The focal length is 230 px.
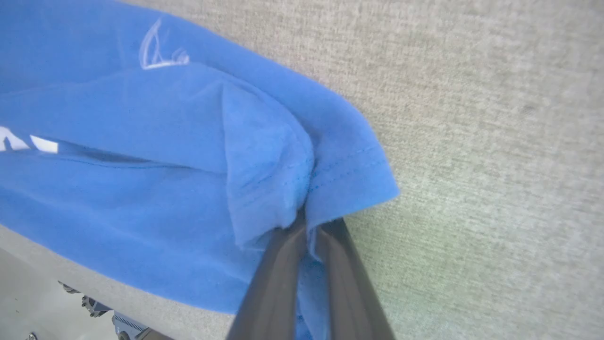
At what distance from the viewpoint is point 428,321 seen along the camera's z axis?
0.101 metres

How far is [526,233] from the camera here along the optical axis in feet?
0.275

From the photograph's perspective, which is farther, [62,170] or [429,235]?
[62,170]

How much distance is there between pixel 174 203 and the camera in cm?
11.3

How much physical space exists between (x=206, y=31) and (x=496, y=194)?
0.130 m

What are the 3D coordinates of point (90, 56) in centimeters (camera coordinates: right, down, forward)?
(-10.6, -5.6, 11.2)

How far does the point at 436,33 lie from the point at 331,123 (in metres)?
0.047

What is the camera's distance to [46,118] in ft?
0.397

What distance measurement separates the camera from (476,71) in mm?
78

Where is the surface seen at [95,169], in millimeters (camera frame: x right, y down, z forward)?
(-112, 0, 122)

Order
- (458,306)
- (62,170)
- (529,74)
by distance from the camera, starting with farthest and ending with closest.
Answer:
(62,170), (458,306), (529,74)

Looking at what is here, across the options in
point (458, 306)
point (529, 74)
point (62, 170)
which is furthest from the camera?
point (62, 170)

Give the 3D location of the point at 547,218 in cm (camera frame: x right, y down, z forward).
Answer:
(9.0, 1.8, 8.1)

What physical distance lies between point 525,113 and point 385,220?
2.42 inches

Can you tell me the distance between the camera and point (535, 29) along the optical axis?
72mm

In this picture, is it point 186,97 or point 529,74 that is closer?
point 529,74

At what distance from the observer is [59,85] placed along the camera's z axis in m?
0.119

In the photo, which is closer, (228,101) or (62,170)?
(228,101)

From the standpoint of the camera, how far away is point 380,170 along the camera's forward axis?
0.080m

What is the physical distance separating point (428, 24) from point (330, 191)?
0.222 ft

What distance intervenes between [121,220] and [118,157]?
0.034 m

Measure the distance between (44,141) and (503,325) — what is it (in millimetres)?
249

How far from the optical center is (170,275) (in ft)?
0.406
